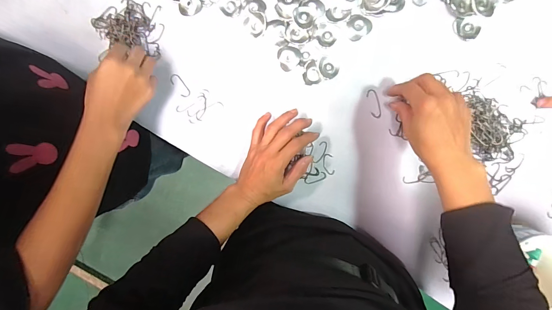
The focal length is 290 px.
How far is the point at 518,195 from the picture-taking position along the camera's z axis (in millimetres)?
415

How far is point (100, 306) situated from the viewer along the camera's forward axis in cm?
29.6

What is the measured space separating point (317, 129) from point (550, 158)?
0.327m

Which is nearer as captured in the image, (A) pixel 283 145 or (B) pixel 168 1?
(A) pixel 283 145

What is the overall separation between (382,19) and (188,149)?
0.351 metres

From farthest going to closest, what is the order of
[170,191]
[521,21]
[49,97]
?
[170,191], [49,97], [521,21]

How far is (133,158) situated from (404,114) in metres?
0.414

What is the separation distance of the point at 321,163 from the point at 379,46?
0.189 metres

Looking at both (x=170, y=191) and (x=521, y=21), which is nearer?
(x=521, y=21)

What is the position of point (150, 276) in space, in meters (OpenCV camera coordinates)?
(-0.145, 0.142, 0.336)

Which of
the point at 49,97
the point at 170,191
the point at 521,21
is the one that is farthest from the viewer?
the point at 170,191

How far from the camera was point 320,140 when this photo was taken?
442 mm

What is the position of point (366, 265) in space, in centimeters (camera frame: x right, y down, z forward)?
(10.6, 12.9, 33.9)

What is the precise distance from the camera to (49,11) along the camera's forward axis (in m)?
0.476

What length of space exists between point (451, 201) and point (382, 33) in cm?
25.1

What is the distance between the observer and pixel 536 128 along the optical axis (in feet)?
1.324

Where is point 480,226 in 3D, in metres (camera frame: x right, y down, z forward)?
(0.205, 0.072, 0.290)

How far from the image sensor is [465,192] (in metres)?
0.302

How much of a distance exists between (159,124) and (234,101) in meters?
0.127

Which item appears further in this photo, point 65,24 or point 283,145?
point 65,24

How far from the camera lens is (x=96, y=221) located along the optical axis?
1.383 m

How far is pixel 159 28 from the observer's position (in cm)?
45.7

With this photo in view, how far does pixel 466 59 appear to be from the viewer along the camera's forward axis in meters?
0.405
